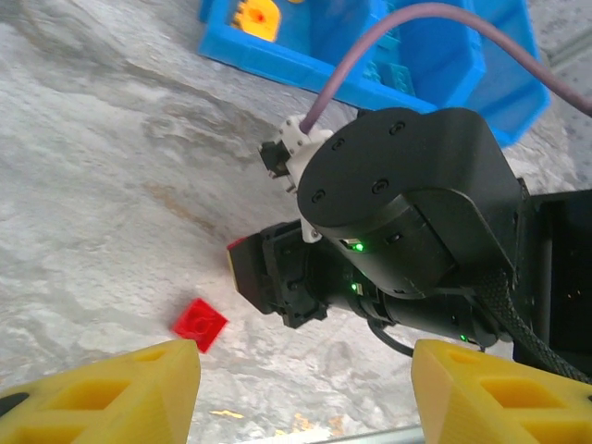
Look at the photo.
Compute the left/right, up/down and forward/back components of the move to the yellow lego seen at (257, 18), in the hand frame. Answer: Left by 5.0 centimeters; up by 10.2 centimeters; forward by 36.1 centimeters
